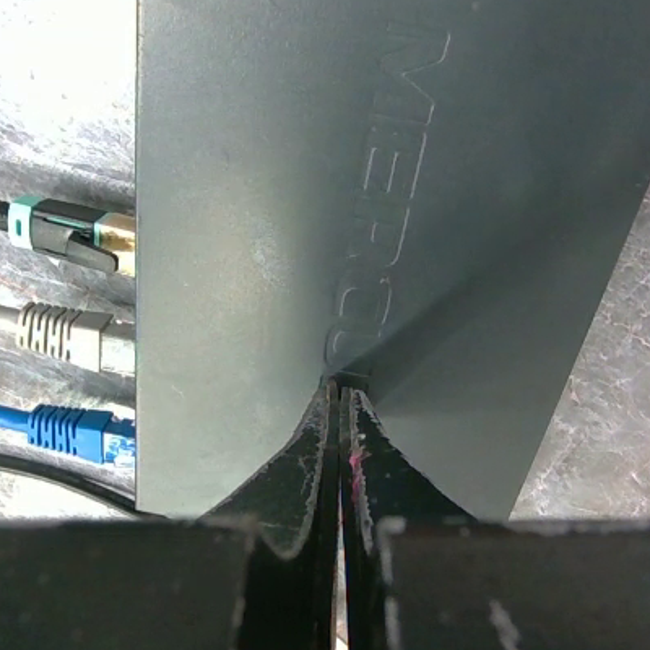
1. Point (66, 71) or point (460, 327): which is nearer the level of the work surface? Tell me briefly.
Point (66, 71) is lower.
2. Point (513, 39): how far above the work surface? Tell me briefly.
Its height is 2.6 cm.
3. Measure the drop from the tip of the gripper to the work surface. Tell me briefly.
The drop is 2.7 cm.
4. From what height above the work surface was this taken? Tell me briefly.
The camera is at 14.7 cm.
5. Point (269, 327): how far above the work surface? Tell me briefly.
Its height is 2.6 cm.
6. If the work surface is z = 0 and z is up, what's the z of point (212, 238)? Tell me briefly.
It's 2.6 cm up.
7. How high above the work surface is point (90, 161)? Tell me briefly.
It's 0.0 cm up.
